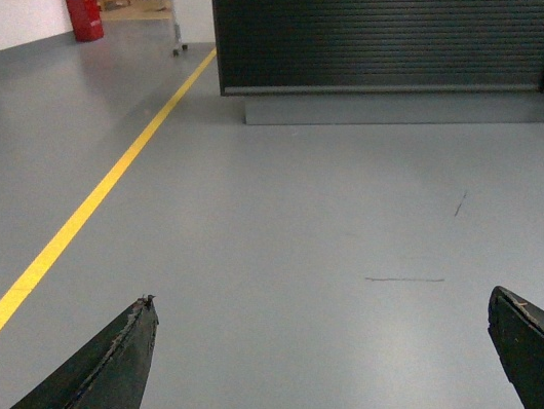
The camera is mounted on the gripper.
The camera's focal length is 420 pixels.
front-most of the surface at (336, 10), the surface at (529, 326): the surface at (529, 326)
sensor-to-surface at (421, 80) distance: 1.63 meters
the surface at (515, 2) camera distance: 1.48 meters
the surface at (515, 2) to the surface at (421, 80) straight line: 0.41 meters
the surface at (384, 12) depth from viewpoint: 1.51 meters
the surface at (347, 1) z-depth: 1.50 meters
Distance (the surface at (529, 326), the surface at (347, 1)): 1.63 meters
